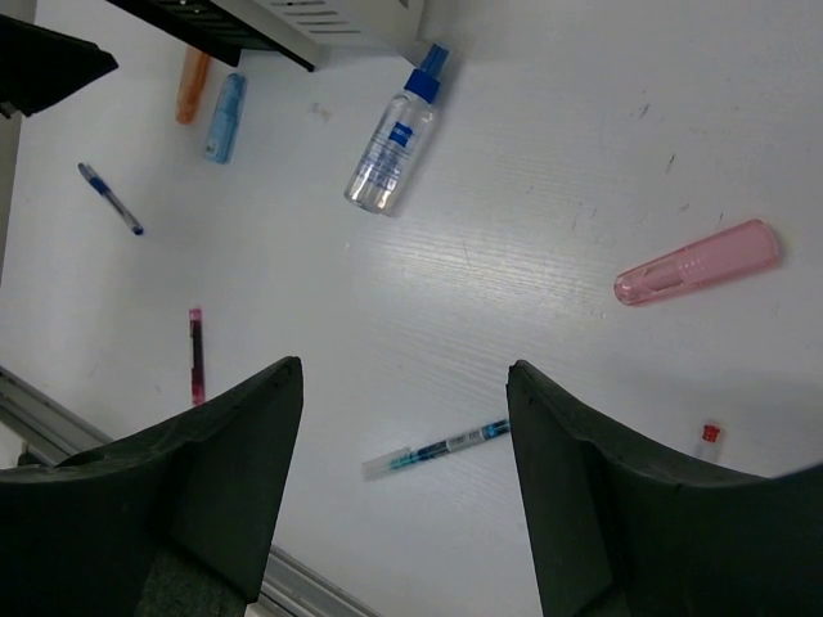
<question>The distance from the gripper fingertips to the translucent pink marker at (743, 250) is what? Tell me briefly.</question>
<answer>Something like 22.2cm.</answer>
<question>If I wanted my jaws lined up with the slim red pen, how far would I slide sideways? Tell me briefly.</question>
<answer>Estimate: 22.3cm to the left.</answer>
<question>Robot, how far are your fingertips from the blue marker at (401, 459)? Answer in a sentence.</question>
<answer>It measures 25.3cm.</answer>
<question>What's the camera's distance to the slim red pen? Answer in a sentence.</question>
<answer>It's roughly 50.4cm from the lens.</answer>
